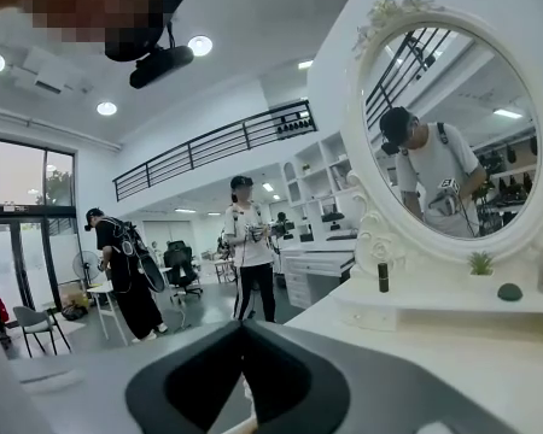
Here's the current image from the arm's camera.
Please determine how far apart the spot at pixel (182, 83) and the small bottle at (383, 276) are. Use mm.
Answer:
5513 millimetres
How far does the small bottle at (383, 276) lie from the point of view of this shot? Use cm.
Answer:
42.3 centimetres, roughly.
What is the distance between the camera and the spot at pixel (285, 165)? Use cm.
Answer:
I'd estimate 253.7 centimetres.
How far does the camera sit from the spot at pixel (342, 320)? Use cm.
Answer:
Its depth is about 47.7 centimetres.
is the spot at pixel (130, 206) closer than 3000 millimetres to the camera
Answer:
No.
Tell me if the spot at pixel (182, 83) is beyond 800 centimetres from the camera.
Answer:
No.
